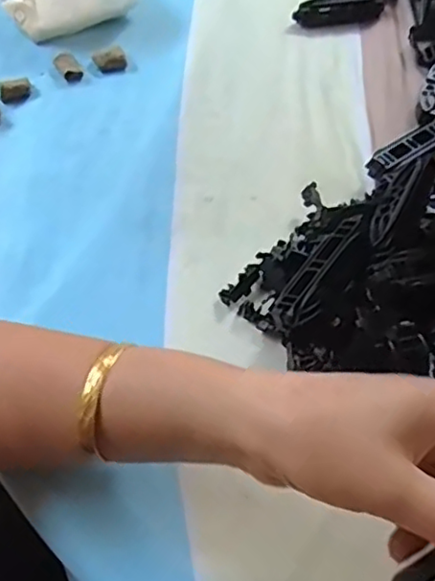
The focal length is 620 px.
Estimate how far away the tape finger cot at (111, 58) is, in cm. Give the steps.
Endpoints: (92, 60), (127, 60)
True size ≈ 2.7 cm
Size in the image = 127 - 92 = 35 px
Depth = focal length * true size / size in the image = 620 * 2.7 / 35 = 47.8 cm
